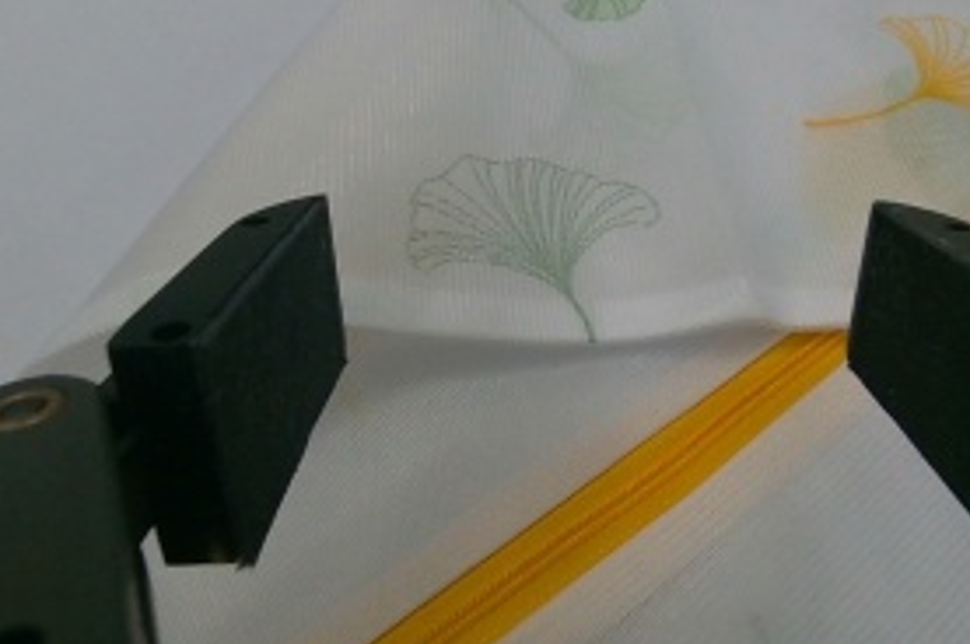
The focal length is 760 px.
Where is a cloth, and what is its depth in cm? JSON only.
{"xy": [712, 145], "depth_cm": 18.3}
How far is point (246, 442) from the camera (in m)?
0.078
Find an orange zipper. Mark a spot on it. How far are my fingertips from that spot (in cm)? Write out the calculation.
Where the fingertips would meet: at (614, 279), depth ≈ 11.2 cm
Orange zipper: at (628, 495), depth ≈ 14.0 cm
Ahead = object depth - fingertip depth = 14.0 - 11.2 = 2.8 cm
Right of the fingertips ≈ 0.5 cm
Down from the fingertips ≈ 4.0 cm
Distance = sqrt(ahead^2 + right^2 + down^2) = sqrt(2.8^2 + 0.5^2 + 4.0^2) = 4.9 cm
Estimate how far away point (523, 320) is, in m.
0.158
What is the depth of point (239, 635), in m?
0.130
